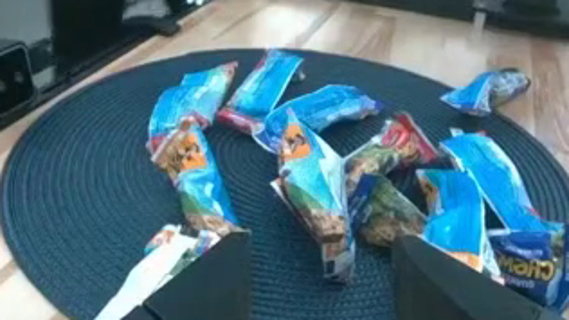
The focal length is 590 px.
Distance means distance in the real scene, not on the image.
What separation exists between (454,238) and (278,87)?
0.702 ft

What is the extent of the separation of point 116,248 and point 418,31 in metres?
0.46

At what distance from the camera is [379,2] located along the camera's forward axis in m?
0.72

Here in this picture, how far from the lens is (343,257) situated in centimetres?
28.5

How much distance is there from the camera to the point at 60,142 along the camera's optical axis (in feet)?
1.29

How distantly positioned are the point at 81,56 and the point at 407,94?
0.31 metres

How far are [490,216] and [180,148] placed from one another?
0.18 m

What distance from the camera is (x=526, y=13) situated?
672 mm

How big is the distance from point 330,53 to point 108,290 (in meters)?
0.36

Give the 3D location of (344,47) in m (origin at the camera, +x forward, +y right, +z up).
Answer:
(0.596, 0.061, 0.115)

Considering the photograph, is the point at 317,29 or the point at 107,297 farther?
the point at 317,29

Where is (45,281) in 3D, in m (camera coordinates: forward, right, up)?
(0.286, -0.118, -0.060)

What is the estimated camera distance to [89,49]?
58.6 cm

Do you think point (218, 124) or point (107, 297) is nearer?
point (107, 297)

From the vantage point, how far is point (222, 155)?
0.40 m

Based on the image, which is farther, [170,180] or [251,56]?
[251,56]

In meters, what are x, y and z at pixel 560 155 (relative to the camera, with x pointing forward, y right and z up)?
(0.440, 0.206, 0.003)

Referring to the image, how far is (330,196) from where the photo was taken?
0.30 meters

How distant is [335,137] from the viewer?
0.43 metres

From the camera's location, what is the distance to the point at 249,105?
1.376ft

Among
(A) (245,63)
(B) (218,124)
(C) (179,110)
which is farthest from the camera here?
(A) (245,63)

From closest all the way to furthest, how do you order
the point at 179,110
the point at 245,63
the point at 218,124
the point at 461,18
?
the point at 179,110 → the point at 218,124 → the point at 245,63 → the point at 461,18

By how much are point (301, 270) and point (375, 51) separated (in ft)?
1.12
